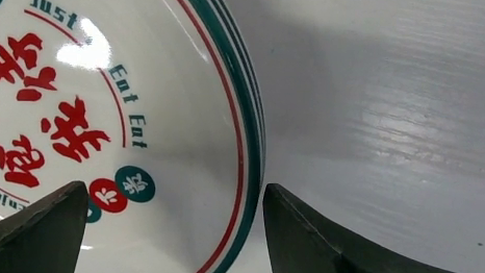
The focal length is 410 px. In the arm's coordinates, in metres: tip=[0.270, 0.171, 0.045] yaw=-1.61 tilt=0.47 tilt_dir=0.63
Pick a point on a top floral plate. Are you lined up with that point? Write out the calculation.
Top floral plate: at (42, 43)
Spot straight below the gripper: (183, 175)
Offset right in the picture ≈ -0.054 m
Offset up in the picture ≈ 0.048 m
Picture right, in the arm's axes = (cos(yaw), sin(yaw)) = (cos(-1.61), sin(-1.61)) = (-0.039, -0.999)
Picture up, in the arm's axes = (-sin(yaw), cos(yaw)) = (0.999, -0.039)
Move = offset right × picture right + offset up × picture up = -0.054 × (-0.039, -0.999) + 0.048 × (0.999, -0.039) = (0.050, 0.052) m
Target = tip + move = (0.270, 0.171) + (0.050, 0.052) = (0.320, 0.223) m
Length of the move = √(0.050² + 0.052²) = 0.072 m
Lined up (within 0.02 m)? 0.072 ≥ 0.02, so no
